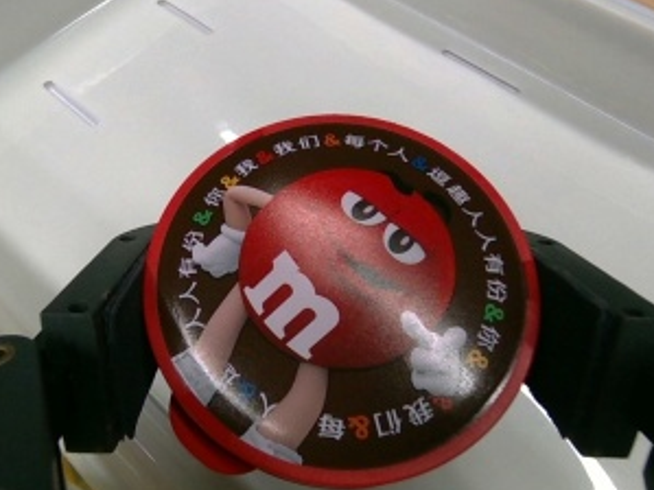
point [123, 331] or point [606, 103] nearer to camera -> point [123, 331]
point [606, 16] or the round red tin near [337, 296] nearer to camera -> the round red tin near [337, 296]
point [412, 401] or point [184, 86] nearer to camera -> point [412, 401]
